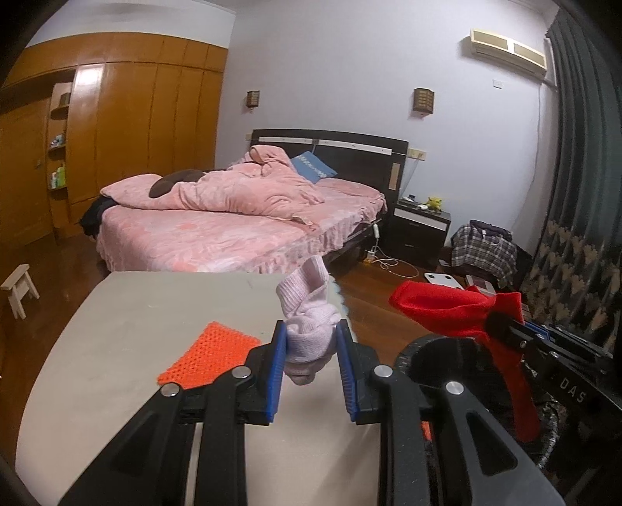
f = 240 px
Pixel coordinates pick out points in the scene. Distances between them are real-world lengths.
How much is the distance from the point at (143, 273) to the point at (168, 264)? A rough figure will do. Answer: 6in
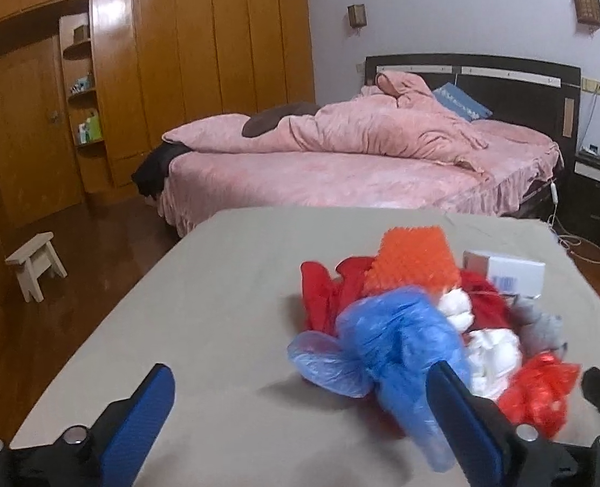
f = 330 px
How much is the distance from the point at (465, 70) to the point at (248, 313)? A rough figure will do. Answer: 100in
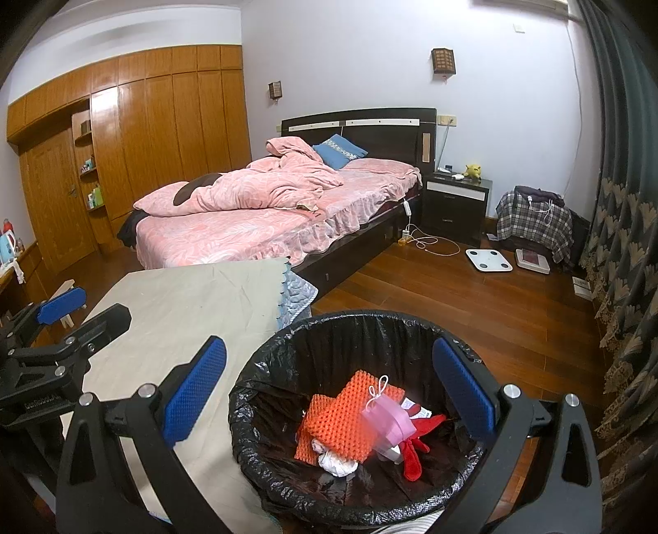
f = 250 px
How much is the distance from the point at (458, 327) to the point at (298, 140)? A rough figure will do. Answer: 64in
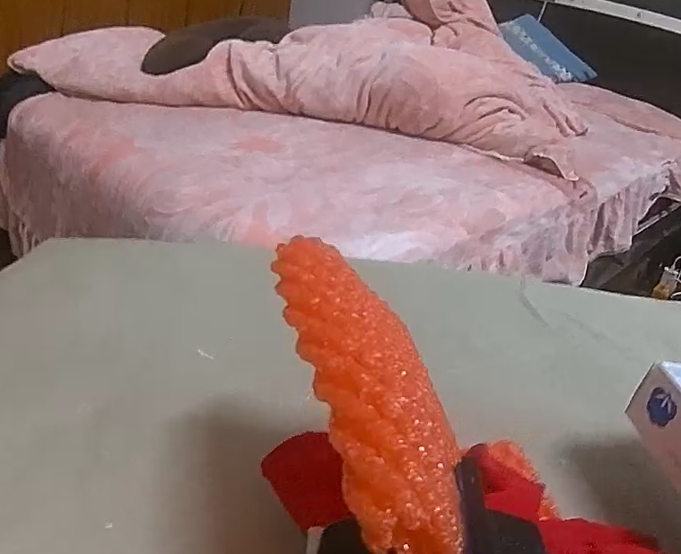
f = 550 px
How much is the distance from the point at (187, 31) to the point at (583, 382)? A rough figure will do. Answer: 49in
